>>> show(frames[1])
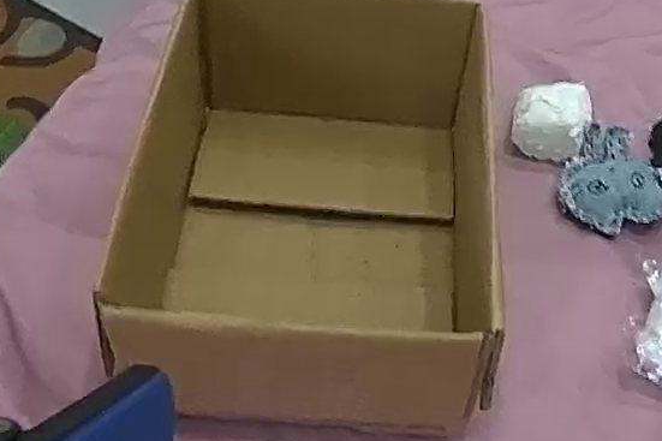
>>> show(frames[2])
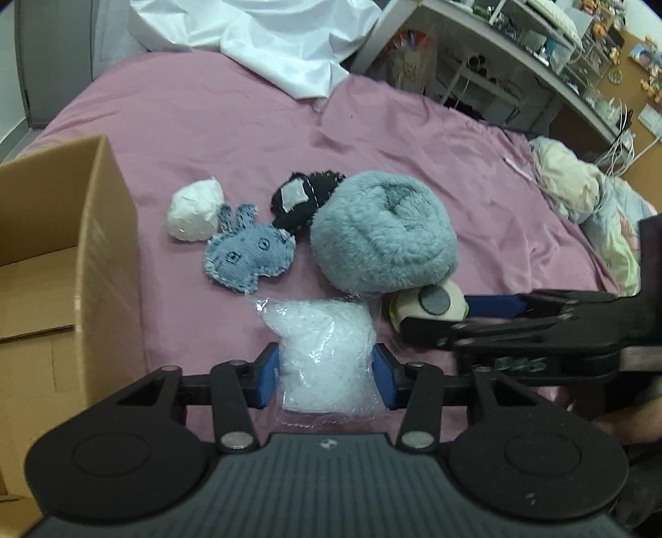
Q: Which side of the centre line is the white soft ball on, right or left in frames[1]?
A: right
